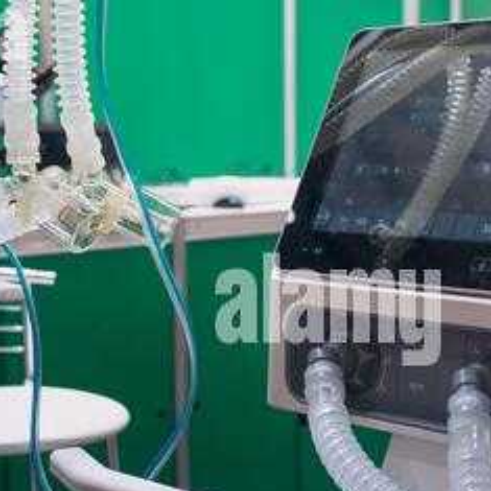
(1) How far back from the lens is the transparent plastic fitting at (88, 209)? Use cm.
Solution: 140.4 centimetres
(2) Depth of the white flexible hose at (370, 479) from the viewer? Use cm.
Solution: 139.6 centimetres
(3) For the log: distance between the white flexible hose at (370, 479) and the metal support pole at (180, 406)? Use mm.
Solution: 2030 millimetres
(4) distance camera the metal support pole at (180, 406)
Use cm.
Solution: 339.8 centimetres
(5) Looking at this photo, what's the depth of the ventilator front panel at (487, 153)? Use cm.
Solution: 141.4 centimetres
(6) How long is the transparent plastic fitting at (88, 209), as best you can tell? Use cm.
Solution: 13.4 centimetres
